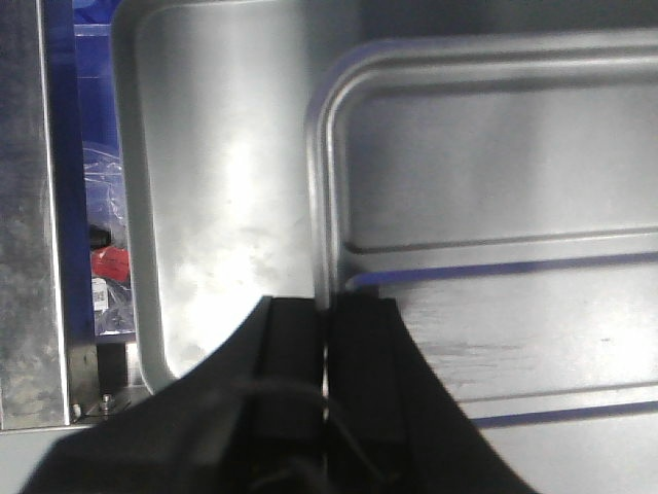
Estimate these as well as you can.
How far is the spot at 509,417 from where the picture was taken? 141 mm, roughly.
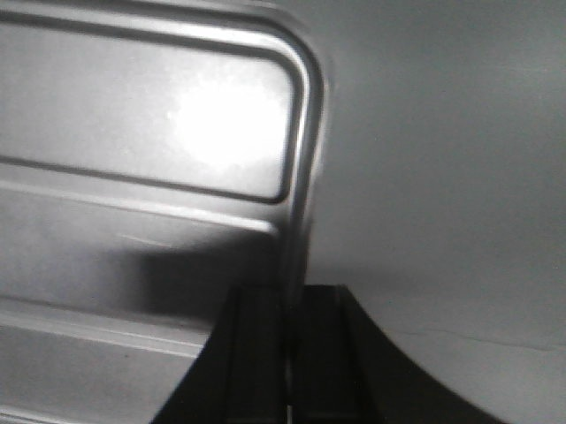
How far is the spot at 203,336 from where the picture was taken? 134 mm, roughly.
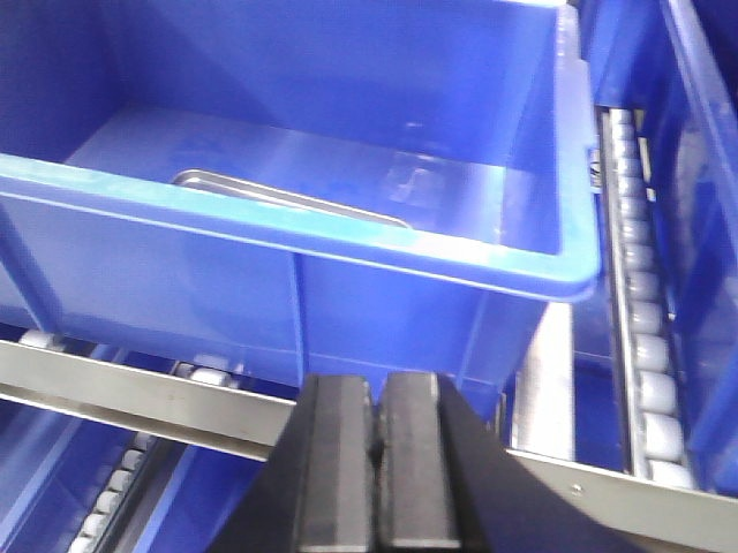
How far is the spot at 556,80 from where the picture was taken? 390 mm, roughly.
